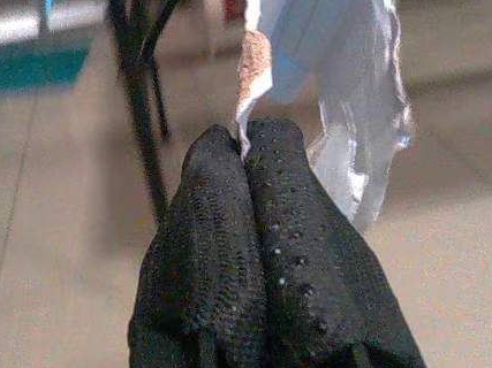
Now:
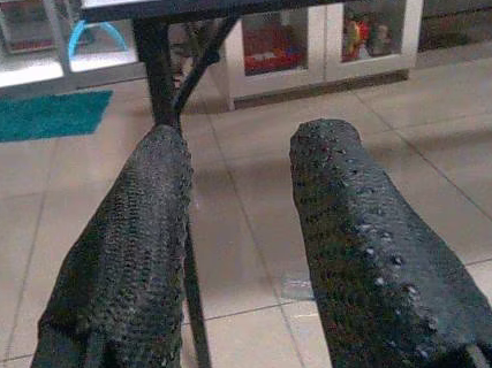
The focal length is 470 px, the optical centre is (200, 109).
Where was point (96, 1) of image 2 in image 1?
out of view
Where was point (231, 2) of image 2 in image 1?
out of view
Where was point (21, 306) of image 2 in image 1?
[4, 257]
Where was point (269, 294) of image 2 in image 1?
hidden
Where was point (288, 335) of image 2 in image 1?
hidden
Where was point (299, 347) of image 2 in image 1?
hidden
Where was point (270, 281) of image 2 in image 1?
hidden
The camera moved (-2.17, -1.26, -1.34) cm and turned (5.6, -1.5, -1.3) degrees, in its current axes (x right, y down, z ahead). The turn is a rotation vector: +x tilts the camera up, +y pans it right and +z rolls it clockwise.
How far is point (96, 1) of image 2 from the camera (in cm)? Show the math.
Match in image 1: out of view, so can't triangulate
Estimated depth: about 50.0 cm
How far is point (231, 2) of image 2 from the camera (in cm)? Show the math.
Match in image 1: out of view, so can't triangulate
Estimated depth: about 49.6 cm
